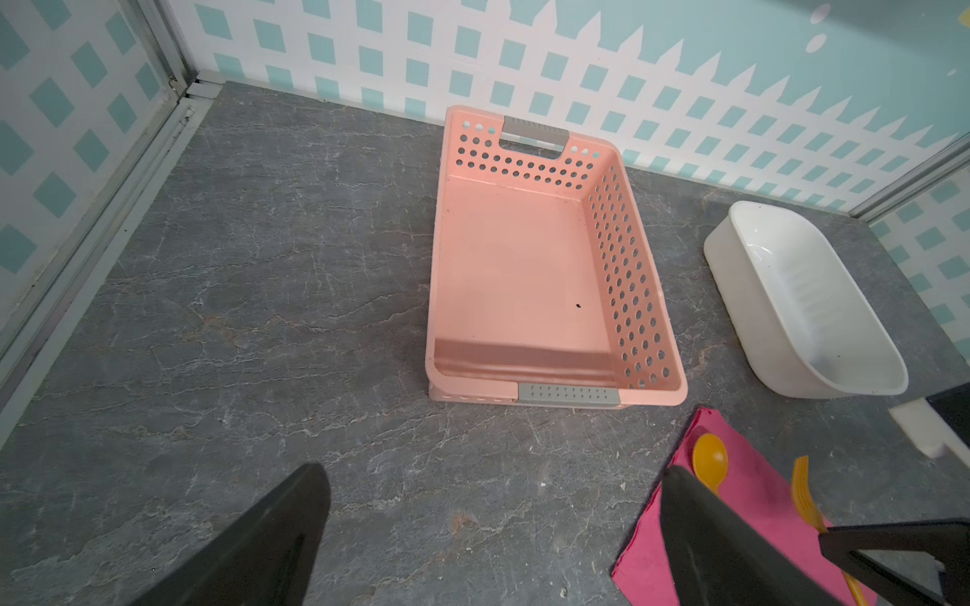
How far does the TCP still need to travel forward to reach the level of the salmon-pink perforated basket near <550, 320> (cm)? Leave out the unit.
25.3
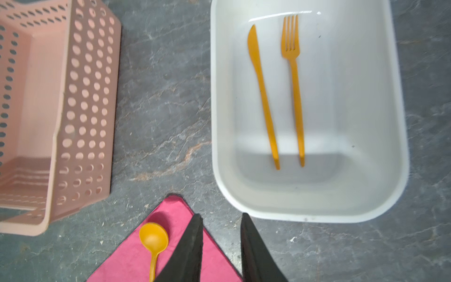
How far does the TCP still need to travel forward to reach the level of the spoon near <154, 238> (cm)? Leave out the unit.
6.8
